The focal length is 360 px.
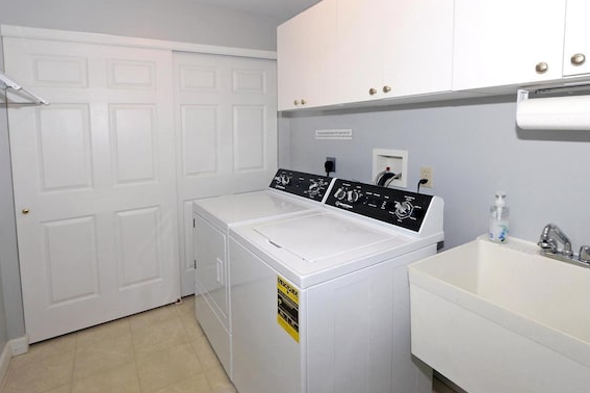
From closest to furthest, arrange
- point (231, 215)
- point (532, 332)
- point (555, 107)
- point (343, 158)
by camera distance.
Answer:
point (532, 332)
point (555, 107)
point (231, 215)
point (343, 158)

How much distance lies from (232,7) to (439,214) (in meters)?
2.11

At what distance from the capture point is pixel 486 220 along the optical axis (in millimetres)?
1575

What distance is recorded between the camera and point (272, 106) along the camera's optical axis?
2946mm

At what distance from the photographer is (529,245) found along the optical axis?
140 centimetres

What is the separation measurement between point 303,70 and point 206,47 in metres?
0.92

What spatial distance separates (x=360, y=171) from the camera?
2222mm

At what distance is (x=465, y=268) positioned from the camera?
1425mm

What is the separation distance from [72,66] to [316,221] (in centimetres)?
180

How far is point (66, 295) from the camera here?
2.36 m

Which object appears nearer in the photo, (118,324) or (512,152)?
(512,152)

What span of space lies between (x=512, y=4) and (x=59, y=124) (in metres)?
2.40

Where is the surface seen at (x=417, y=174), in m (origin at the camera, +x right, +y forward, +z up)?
(0.64, 1.85, 0.12)

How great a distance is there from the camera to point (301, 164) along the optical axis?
288cm

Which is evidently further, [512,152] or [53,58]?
[53,58]

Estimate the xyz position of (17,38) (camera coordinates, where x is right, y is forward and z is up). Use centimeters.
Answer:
(-157, 205, 89)

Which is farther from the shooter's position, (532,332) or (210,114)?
(210,114)

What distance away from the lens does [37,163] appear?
219cm

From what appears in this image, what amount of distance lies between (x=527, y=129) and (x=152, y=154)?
2.23m

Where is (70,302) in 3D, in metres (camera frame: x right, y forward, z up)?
(-1.49, 2.38, -0.70)

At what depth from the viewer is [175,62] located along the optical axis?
2.55 metres

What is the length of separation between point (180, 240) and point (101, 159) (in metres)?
0.79

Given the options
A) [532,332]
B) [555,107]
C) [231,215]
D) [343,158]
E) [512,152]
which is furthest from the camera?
[343,158]
